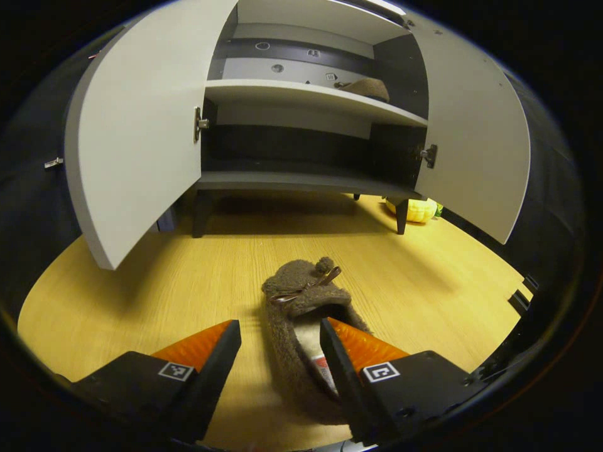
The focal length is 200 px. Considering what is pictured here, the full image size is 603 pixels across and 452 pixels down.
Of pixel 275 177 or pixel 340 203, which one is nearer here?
pixel 275 177

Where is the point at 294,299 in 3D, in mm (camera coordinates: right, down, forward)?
(-5, 69, 155)

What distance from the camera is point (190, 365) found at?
0.07 m

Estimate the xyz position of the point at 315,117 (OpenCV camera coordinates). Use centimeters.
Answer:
(4.6, -35.0, 49.7)

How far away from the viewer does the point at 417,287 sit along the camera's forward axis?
27.6 centimetres

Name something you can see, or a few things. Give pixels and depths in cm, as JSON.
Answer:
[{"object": "wooden floor", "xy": [144, 295], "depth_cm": 18.5}]

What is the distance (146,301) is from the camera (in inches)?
7.03

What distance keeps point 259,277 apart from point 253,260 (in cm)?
4.2

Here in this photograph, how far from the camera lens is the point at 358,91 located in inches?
13.57

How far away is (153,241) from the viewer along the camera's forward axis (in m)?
0.29

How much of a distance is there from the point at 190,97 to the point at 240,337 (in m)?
0.30

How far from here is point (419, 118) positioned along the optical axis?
0.31m

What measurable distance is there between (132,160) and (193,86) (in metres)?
0.17

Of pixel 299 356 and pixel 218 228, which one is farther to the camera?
pixel 218 228

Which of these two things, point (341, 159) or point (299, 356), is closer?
point (299, 356)

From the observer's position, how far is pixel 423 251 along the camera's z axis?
38.3 cm

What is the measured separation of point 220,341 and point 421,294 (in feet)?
0.96

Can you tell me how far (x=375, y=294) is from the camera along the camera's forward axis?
0.26m
